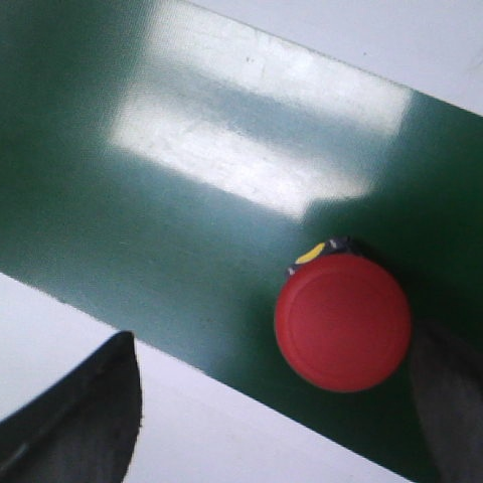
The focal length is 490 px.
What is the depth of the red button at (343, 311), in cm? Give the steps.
Actual size ≈ 3.9 cm
Edges: (343, 255), (343, 391)
Apparent size = 391 − 255 = 136 px
Depth = focal length × actual size / apparent size = 490 × 3.9 / 136 = 14.1 cm
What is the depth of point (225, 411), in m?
0.295
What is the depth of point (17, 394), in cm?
31.5
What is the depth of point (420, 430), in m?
0.208
